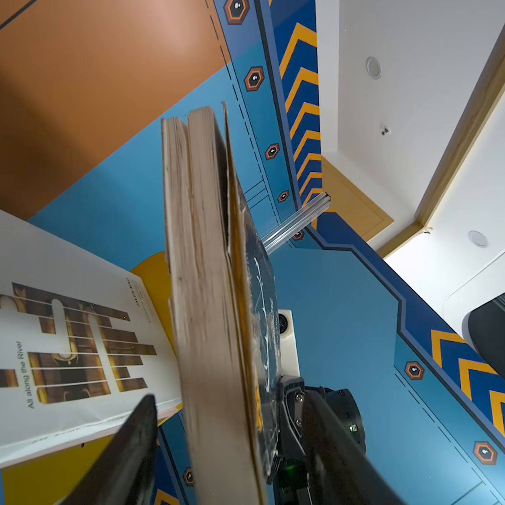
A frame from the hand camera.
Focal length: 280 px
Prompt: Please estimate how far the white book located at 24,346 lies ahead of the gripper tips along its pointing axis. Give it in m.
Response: 0.075

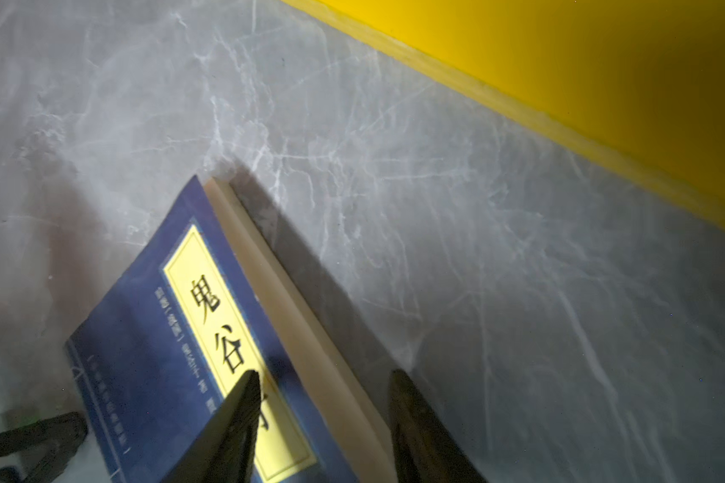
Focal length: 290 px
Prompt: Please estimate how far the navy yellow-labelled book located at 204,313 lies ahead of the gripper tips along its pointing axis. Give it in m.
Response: 0.030

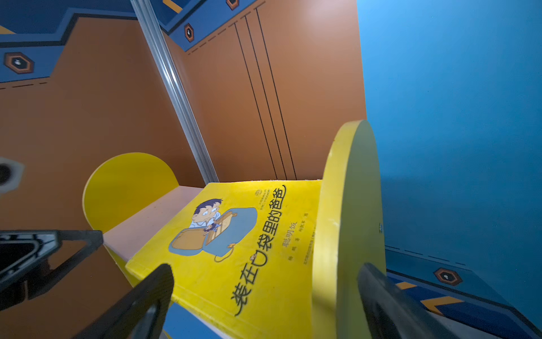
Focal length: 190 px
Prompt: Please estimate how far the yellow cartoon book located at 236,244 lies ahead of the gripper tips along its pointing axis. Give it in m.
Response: 0.065

